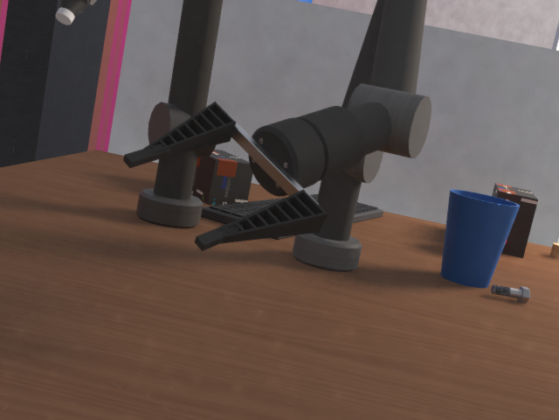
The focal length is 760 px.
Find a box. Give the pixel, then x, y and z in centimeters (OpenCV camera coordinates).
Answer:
(222, 178), at (-9.0, -4.9, 118.3)

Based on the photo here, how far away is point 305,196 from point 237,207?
0.483m

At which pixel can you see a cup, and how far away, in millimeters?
(475,236), 960 millimeters

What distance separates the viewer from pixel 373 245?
44.23 inches

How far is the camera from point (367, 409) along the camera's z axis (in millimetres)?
529

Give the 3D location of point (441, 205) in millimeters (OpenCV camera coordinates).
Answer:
(340, -10, 1585)

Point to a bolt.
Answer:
(513,293)

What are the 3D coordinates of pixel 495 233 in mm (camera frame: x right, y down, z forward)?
(274, 29, 958)

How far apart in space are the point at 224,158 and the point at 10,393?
77.5 centimetres

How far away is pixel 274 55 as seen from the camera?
1.581m

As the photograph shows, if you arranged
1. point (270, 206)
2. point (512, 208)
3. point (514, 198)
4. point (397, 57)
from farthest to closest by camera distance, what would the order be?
point (514, 198), point (512, 208), point (397, 57), point (270, 206)

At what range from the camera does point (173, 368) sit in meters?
0.531

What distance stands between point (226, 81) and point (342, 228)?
2.514ft

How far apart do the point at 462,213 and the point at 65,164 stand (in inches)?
27.20

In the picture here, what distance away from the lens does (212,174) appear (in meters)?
1.175

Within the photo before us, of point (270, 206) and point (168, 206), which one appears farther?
point (168, 206)

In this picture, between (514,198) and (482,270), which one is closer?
(482,270)

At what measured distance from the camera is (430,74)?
5.082 feet

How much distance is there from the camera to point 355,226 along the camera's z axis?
125.8cm

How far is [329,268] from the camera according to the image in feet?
2.975
